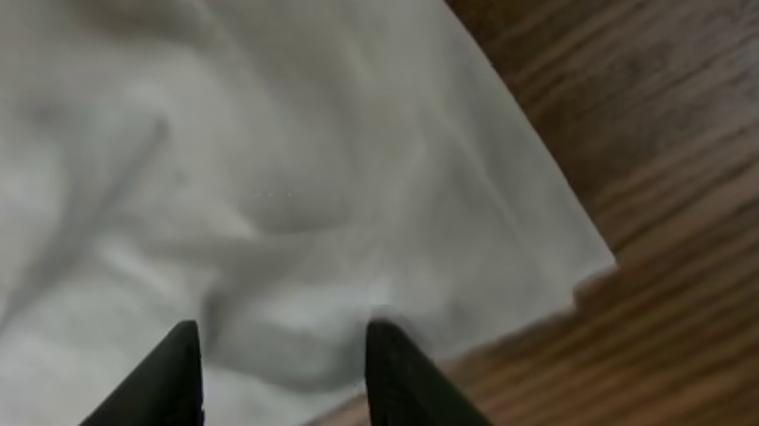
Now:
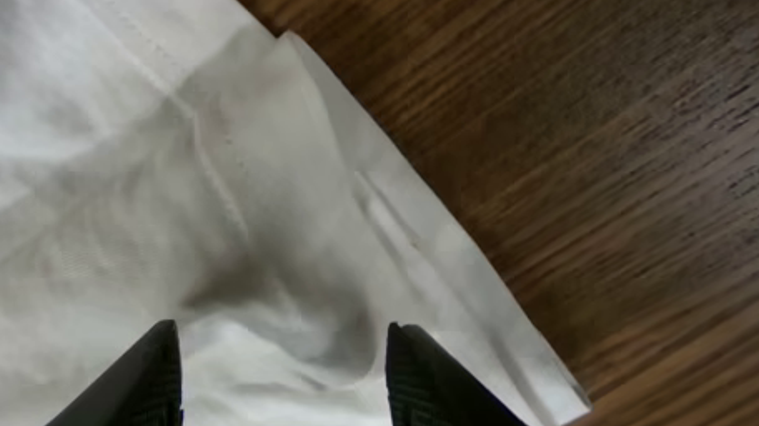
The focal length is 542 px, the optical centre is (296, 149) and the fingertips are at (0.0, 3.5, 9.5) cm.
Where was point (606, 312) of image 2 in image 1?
[631, 137]
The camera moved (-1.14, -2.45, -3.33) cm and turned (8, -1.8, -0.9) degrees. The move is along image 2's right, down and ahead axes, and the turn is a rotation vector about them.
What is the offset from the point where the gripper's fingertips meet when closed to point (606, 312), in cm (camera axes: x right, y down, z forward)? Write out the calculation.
Match in image 1: (631, 137)
Lens distortion: small
With the camera's turn undone = (631, 137) rotated by (-8, 1.8, 0.9) degrees = (657, 219)
Disparity in y = 219 - 312 = -93 px
Pixels from centre = 219 - 149 = 70 px
Depth = (focal length * move down - pixels from centre * move ahead) / disparity = (542 * (-2.45) - 70 * (-3.33)) / (-93) = (-1327.9 - (-233.1)) / (-93) = -1094.8 / (-93) = 11.8 cm
Right of the camera = (x - centre x) * depth / focal length = (606 - 296) * 11.8 / 542 = 6.7 cm
Down from the camera = (y - centre y) * depth / focal length = (312 - 149) * 11.8 / 542 = 3.5 cm
Offset = (right, down, depth) - fingertips = (6.7, 3.5, 11.8) - (0.0, 3.5, 9.5) = (6.7, 0.0, 2.3) cm
If I closed now, would that point be between the fingertips? no
